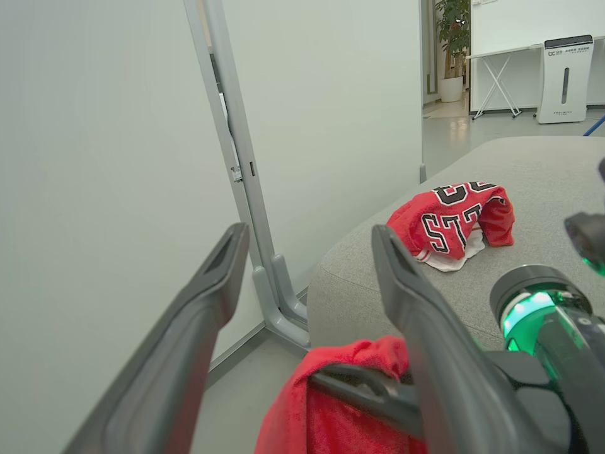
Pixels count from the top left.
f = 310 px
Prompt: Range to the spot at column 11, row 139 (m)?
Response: ~0.419 m

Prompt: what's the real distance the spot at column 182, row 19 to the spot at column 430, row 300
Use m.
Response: ~0.688 m

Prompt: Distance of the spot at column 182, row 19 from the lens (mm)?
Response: ~562 mm

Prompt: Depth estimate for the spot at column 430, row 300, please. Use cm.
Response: ~7.6 cm

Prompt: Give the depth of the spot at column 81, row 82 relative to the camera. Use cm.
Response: ~46.9 cm

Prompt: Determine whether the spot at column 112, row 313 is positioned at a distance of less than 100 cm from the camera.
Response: yes

